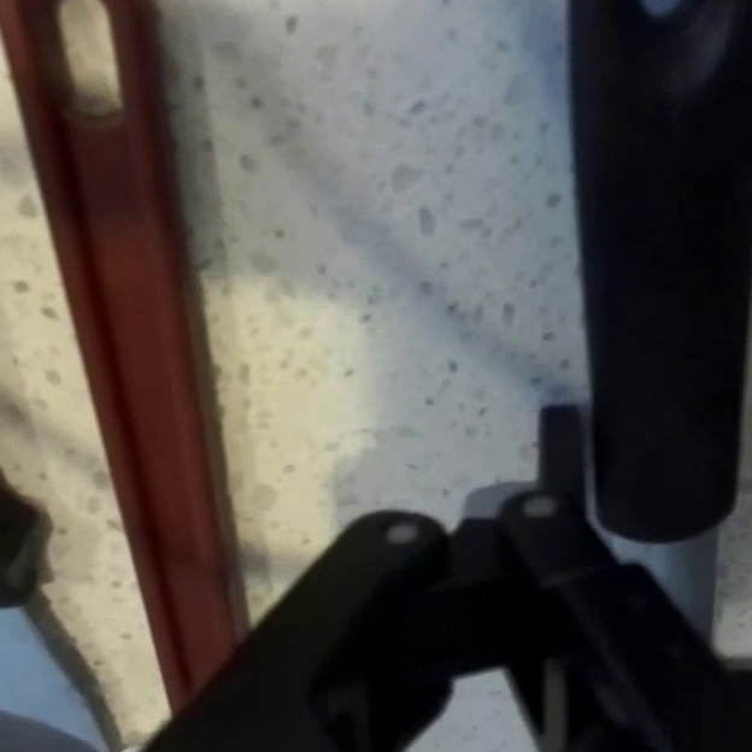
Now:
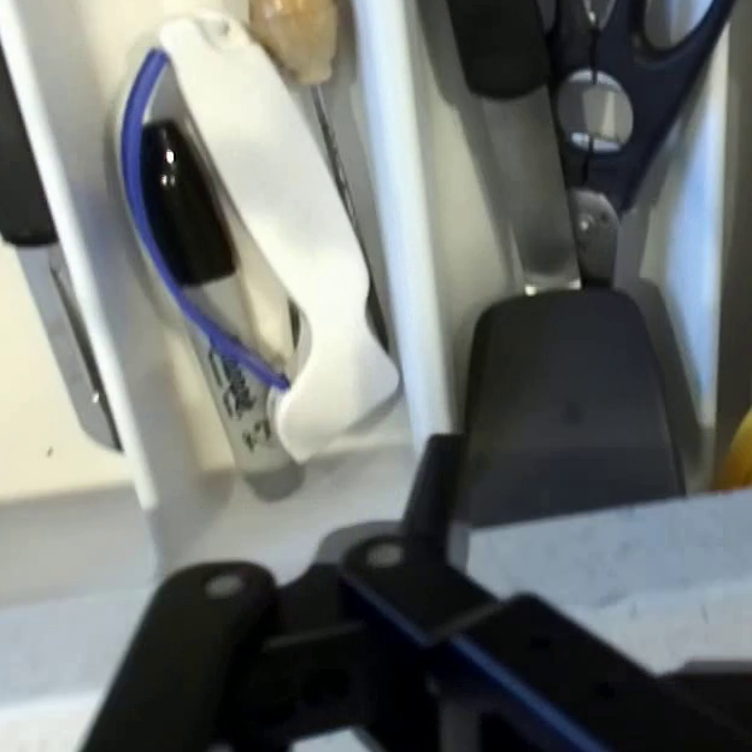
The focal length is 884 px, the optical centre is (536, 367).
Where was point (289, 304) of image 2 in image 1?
out of view
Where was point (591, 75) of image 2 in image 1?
out of view
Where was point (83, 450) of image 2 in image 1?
out of view
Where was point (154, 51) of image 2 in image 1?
out of view
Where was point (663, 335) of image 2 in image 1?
out of view
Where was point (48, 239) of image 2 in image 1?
out of view
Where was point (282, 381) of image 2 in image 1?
out of view
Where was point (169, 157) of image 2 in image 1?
out of view
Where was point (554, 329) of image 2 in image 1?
out of view
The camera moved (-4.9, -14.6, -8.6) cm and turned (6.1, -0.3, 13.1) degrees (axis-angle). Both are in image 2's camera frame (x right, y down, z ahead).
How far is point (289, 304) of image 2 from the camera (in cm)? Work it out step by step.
Match in image 1: out of view, so can't triangulate
Depth ~ 29.5 cm
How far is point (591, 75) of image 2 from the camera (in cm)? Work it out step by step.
Match in image 1: out of view, so can't triangulate
Depth ~ 27.6 cm
